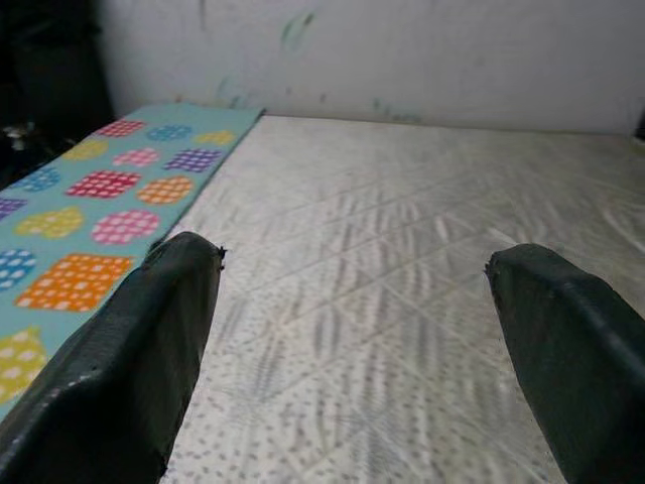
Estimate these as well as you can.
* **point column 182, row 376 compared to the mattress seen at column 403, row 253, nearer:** point column 182, row 376
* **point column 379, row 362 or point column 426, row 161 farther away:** point column 426, row 161
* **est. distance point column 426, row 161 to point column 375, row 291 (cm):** 58.3
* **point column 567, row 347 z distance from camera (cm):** 7.2
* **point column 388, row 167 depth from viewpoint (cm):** 110.3
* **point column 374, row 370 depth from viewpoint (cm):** 55.4
